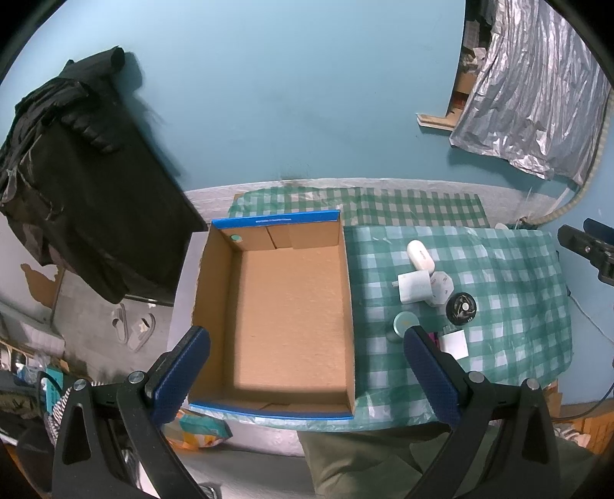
**Taking depth into account, what's the distance between the black disc @ (461, 309) and the white charger @ (413, 288)? Give it in centimetres.**
Best guess: 10.6 cm.

**what is distance of the empty blue-sided cardboard box @ (284, 307) to the camera
Give it in centimetres.**
Roughly 41.5 cm.

**Along the camera's viewing axis, how much farther is the black disc @ (461, 309) than the surface at (418, 367)? Give it in centimetres.**
I'd say 25.8 cm.

